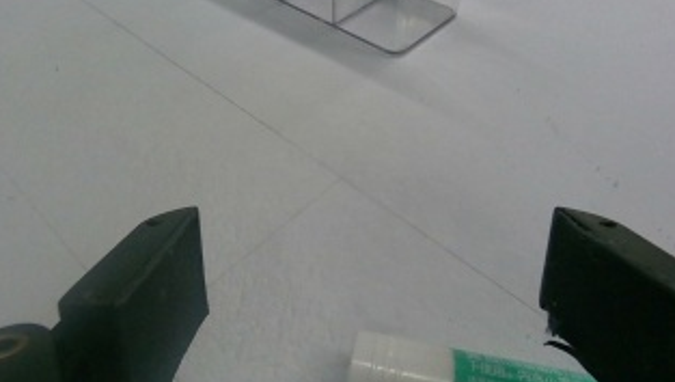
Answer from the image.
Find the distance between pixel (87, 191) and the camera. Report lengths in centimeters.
18.7
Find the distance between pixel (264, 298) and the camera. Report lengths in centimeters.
15.8
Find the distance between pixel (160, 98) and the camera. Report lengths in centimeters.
22.4
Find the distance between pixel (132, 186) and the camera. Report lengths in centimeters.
18.9
